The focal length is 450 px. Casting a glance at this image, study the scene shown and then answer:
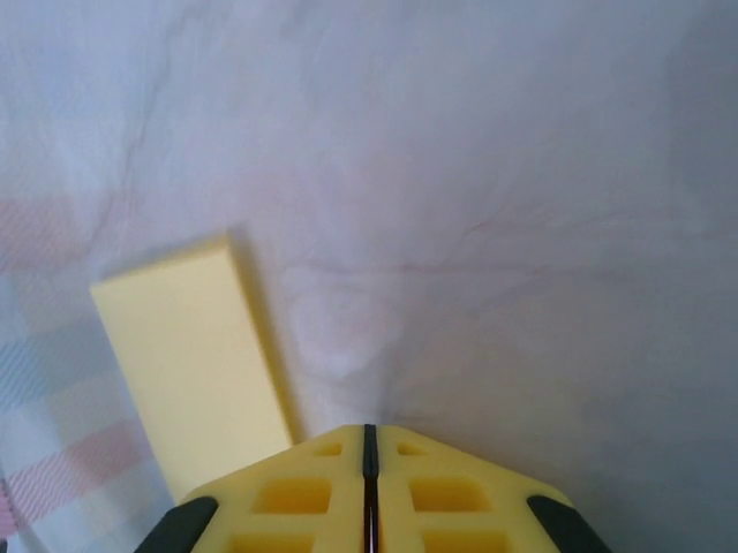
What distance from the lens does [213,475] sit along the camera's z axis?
0.152 meters

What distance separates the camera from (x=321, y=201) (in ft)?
0.289

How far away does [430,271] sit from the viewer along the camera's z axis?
7.7cm

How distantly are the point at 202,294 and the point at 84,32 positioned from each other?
0.272ft

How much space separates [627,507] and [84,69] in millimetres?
169

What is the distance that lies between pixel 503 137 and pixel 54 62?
0.505 ft

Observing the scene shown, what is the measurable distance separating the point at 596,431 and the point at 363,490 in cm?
3.5

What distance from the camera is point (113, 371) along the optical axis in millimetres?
189

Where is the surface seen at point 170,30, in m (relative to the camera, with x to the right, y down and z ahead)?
(-0.044, -0.057, 0.103)

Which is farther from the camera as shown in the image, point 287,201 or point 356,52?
point 287,201

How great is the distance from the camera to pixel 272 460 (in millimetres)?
74

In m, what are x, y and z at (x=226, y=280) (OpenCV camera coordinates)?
(-0.034, 0.001, 0.113)

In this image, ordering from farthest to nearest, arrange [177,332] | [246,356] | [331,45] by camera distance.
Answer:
[177,332] → [246,356] → [331,45]

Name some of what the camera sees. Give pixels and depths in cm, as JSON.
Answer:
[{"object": "paper", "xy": [190, 357], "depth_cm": 13.8}]

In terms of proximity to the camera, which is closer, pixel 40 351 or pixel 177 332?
pixel 177 332

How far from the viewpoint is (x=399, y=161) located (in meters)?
0.075

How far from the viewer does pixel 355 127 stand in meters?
0.078

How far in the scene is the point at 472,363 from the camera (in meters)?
0.077
